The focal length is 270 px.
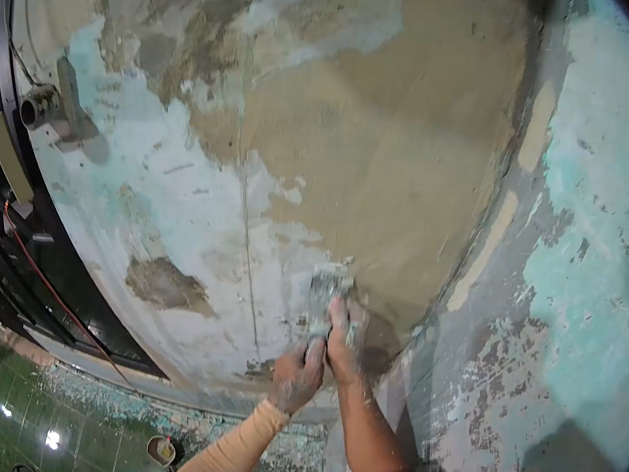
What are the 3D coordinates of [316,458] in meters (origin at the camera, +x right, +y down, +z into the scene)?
(0.051, 1.221, 1.087)

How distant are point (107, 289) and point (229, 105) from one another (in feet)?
1.674

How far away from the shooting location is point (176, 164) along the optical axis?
0.927ft

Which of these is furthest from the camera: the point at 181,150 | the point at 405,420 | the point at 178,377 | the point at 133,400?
the point at 133,400

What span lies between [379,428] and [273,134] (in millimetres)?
440

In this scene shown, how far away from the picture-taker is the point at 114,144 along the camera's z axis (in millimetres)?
257

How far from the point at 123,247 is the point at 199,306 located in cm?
18.6

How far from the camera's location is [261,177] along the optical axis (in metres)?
0.300

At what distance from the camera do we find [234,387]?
32.15 inches

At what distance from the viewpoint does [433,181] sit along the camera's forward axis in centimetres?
29.9

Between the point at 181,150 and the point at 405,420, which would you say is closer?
the point at 181,150

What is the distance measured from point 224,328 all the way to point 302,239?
30.6 centimetres

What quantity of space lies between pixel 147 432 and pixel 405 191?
1.746 metres

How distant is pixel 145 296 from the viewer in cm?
46.7

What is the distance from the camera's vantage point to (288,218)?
340 millimetres

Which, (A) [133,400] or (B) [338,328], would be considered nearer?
(B) [338,328]

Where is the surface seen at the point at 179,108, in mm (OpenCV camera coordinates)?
(-143, -142, 239)

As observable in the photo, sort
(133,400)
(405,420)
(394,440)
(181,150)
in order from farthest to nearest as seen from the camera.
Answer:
(133,400)
(405,420)
(394,440)
(181,150)

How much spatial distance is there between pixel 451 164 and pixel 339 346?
0.285 metres

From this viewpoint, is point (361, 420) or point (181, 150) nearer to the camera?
point (181, 150)

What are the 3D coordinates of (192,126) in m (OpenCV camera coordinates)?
(-0.131, -0.123, 0.254)

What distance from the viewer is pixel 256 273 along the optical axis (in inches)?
16.07

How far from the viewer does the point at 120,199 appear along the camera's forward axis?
12.27 inches
